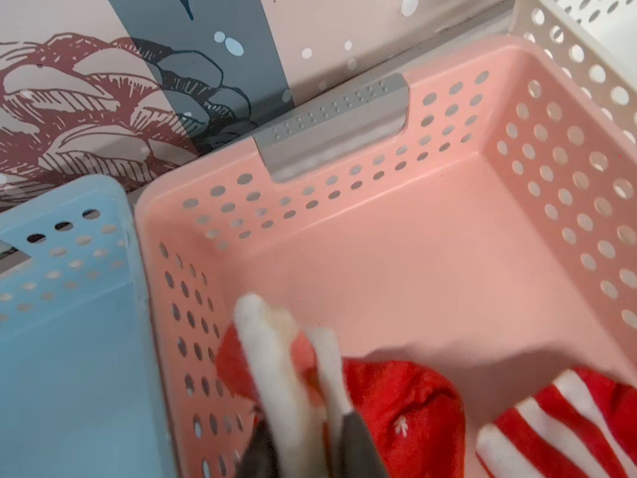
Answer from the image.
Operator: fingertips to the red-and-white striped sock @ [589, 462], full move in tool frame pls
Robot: The fingertips will meet the red-and-white striped sock @ [589, 462] after a gripper-frame move of 112 mm to the right, 68 mm down and 36 mm forward.
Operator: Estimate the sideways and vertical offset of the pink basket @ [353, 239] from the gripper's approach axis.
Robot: The alignment correction needed for the pink basket @ [353, 239] in the gripper's frame is 32 mm to the right and 44 mm down.
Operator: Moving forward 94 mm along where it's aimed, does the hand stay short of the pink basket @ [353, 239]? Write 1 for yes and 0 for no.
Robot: 1
